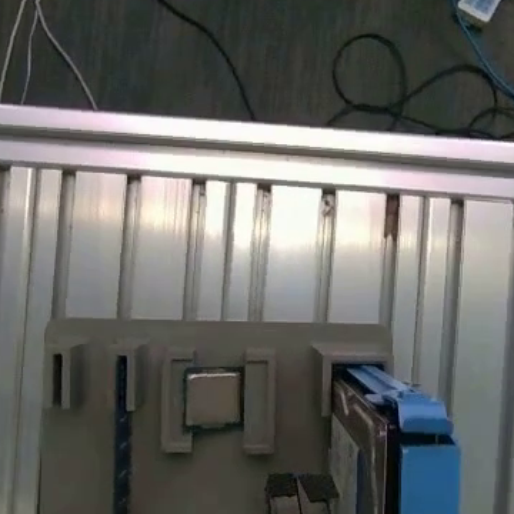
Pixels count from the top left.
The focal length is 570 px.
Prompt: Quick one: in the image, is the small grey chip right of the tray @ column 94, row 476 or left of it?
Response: Right.

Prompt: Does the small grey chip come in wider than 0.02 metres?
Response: Yes.

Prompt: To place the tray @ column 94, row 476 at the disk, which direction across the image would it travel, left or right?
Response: Right.

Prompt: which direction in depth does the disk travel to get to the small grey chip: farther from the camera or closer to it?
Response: Farther.

